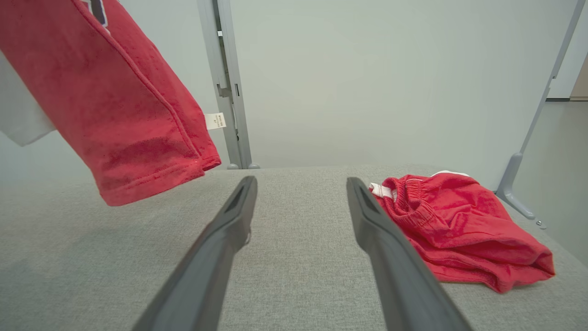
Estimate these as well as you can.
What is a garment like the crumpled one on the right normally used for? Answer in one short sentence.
It is normally worn on the body.
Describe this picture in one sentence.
Two dark gripper fingers reach over a grey, fabric-like surface, with red cloth hanging at the upper left, a crumpled red garment lying on the right, and pale panels with grey metal posts behind.
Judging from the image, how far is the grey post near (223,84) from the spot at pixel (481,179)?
0.956m
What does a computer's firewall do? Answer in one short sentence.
It monitors network traffic and blocks connections that aren't allowed.
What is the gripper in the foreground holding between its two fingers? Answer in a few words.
Nothing, it's empty.
